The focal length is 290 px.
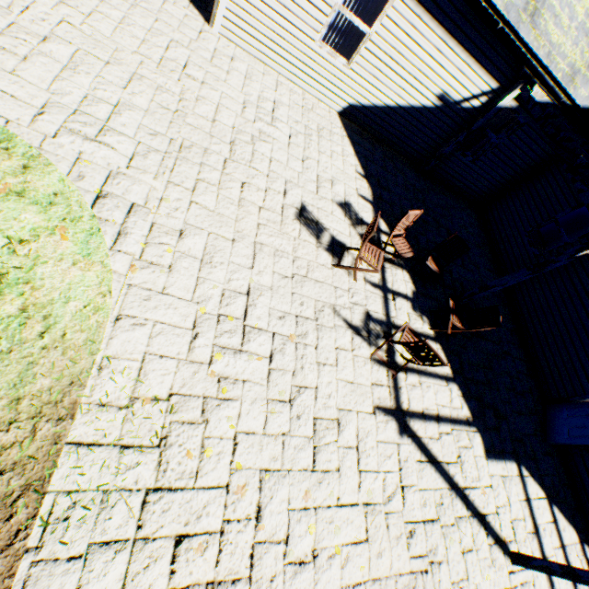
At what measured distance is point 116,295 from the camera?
346 cm

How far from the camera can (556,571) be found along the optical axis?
4.42 metres

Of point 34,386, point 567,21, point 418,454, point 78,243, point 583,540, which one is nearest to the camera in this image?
point 34,386

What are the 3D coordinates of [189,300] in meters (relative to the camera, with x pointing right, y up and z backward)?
(-1.39, -0.08, -3.89)

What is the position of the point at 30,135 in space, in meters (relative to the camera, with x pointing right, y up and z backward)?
(-3.30, 1.99, -3.69)

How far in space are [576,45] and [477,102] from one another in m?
2.17

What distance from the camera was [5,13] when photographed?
4184 millimetres

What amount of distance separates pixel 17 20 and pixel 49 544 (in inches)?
259

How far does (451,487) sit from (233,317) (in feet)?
15.0

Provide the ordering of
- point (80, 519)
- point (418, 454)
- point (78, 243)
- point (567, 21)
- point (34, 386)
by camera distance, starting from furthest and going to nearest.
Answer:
point (567, 21)
point (418, 454)
point (78, 243)
point (34, 386)
point (80, 519)

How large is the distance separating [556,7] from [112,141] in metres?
9.57

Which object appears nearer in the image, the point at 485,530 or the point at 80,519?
the point at 80,519

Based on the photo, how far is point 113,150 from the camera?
4.20 metres

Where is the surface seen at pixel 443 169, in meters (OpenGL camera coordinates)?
(4.84, 4.06, -9.59)

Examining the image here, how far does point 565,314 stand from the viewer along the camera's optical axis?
7.77 meters

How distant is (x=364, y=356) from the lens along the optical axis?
5.08 m

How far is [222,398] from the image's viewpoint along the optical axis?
3.61 m

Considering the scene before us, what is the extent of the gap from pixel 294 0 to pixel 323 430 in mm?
8331

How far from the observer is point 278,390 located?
13.2 ft

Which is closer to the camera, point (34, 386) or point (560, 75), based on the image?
point (34, 386)

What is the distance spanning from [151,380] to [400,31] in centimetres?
851

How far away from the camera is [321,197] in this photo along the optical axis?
6262 mm

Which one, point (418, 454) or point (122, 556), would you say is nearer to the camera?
point (122, 556)
